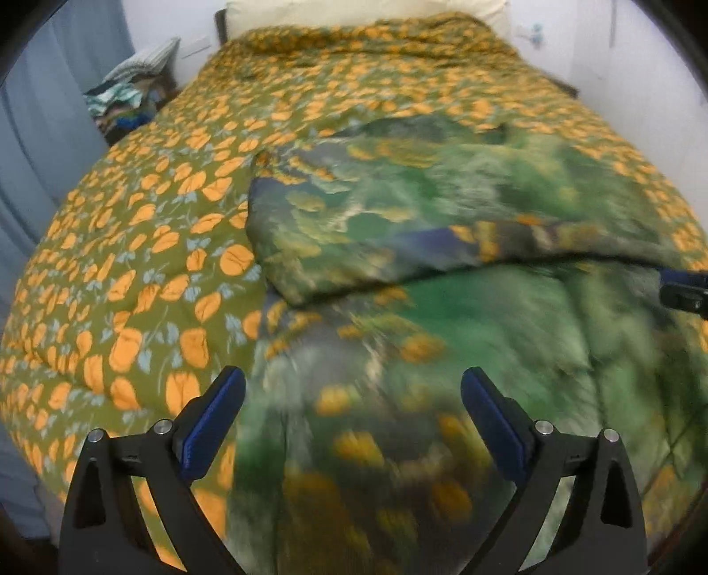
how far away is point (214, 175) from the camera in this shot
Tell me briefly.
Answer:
Looks like 367 millimetres.
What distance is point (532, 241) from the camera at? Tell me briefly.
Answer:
Close to 201 millimetres.
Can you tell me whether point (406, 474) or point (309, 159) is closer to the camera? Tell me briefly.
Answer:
It looks like point (406, 474) is nearer.
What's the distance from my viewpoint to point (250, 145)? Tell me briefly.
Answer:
Somewhere near 402 millimetres.
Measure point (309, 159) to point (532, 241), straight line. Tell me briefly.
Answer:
Around 237 millimetres.
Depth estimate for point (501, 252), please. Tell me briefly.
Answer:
It's roughly 202 millimetres from the lens.
